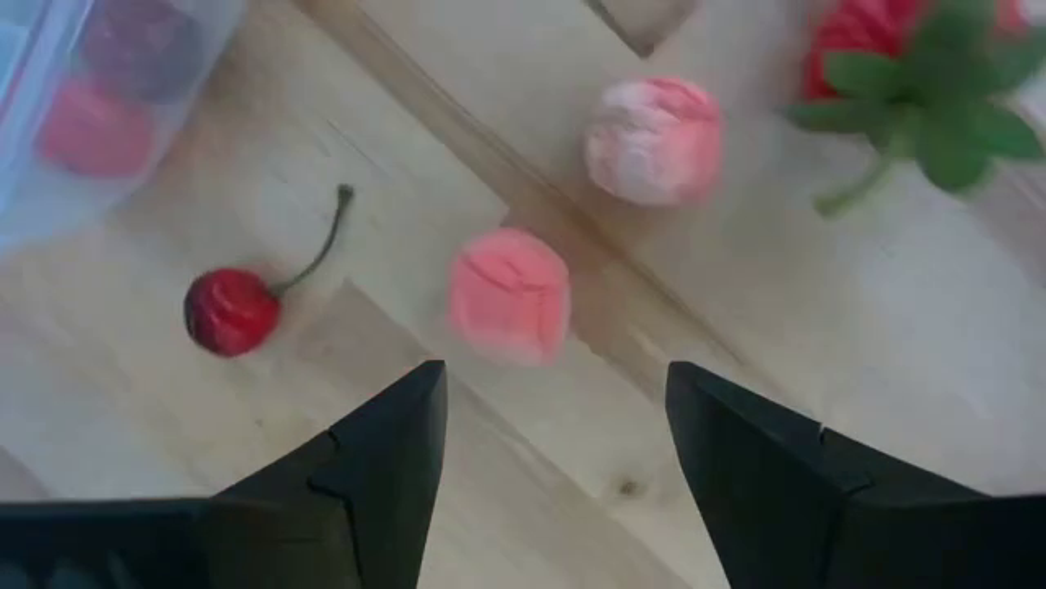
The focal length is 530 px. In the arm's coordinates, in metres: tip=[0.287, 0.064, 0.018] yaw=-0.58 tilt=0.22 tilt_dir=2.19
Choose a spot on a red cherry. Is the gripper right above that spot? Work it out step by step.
Red cherry: pixel (234, 308)
Spot straight below the gripper: (584, 339)
Error right in the picture ≈ -0.083 m
Error up in the picture ≈ 0.010 m
Picture right, in the arm's axes = (cos(yaw), sin(yaw)) = (cos(-0.58), sin(-0.58)) = (0.836, -0.548)
Picture up, in the arm's axes = (-sin(yaw), cos(yaw)) = (0.548, 0.836)
Move = error right × picture right + error up × picture up = -0.083 × (0.836, -0.548) + 0.010 × (0.548, 0.836) = (-0.064, 0.054) m
Goal = tip + move = (0.287, 0.064) + (-0.064, 0.054) = (0.223, 0.118) m
Length of the move = √((-0.064)² + 0.054²) = 0.084 m
Lined up (within 0.02 m)? 0.084 ≥ 0.02, so no
